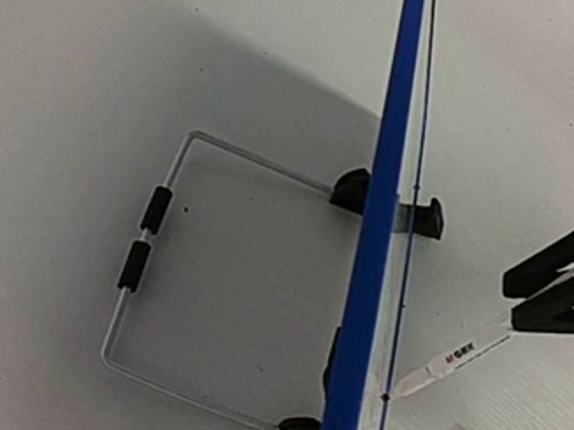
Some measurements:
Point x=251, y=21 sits 45 centimetres from the camera.
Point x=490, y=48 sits 51 centimetres from the camera.
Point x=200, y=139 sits 38 centimetres from the camera.
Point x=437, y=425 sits 32 centimetres from the camera.
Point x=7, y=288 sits 30 centimetres from the camera.
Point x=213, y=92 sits 40 centimetres from the camera.
